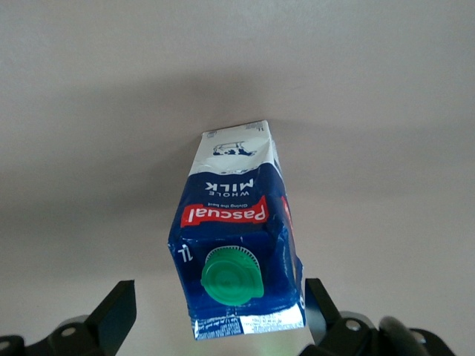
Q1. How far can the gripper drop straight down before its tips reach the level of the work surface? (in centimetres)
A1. 19.4 cm

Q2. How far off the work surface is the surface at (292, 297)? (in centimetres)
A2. 19.9 cm

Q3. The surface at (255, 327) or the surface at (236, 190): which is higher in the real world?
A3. The surface at (255, 327)

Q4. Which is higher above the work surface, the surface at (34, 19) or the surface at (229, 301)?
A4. The surface at (229, 301)

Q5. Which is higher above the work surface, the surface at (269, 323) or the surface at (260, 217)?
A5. The surface at (269, 323)

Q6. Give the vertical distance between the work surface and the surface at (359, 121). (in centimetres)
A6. 0.0 cm

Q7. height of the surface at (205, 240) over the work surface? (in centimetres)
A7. 18.6 cm

